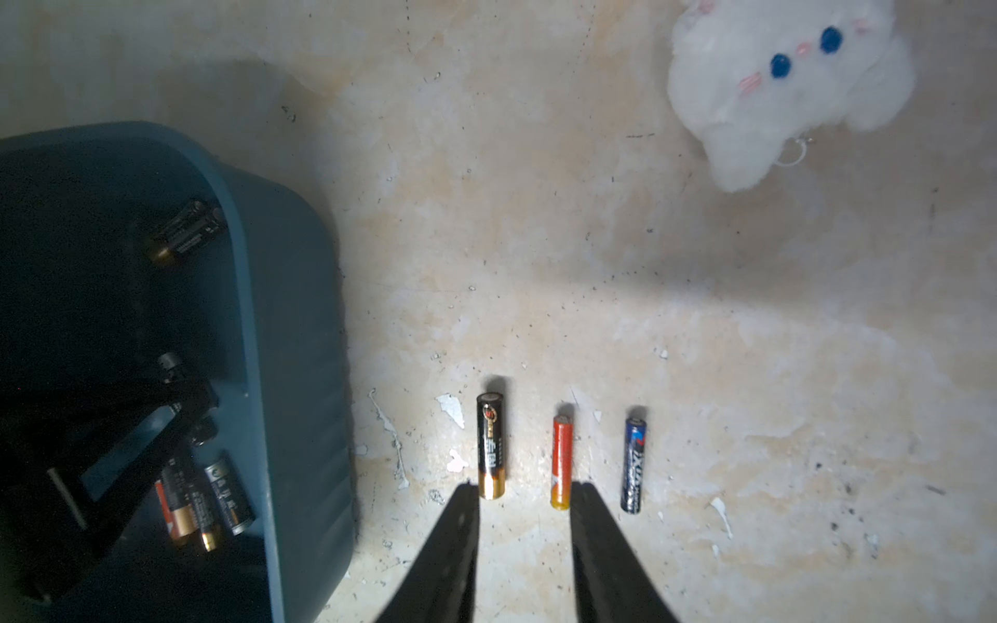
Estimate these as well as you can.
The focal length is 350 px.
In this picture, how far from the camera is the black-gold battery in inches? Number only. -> 6.9
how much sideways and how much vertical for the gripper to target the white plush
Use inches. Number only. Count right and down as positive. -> [+3.5, -3.9]
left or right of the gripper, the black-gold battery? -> left
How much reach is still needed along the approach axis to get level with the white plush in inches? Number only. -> 3.0
